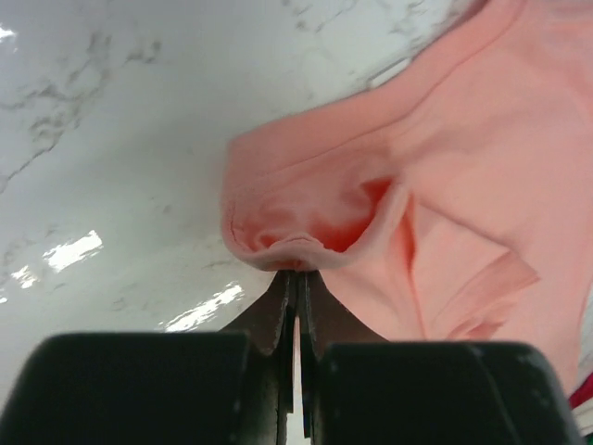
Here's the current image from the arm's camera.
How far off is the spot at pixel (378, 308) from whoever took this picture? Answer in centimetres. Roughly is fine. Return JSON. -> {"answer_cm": 23}
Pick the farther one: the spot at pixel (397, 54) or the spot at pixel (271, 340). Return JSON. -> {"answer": "spot at pixel (397, 54)"}
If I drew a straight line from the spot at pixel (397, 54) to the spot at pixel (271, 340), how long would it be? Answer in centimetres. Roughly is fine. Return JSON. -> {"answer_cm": 15}
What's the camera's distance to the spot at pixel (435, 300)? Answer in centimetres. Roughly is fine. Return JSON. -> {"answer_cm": 26}
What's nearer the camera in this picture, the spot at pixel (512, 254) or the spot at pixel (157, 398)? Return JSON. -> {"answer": "spot at pixel (157, 398)"}
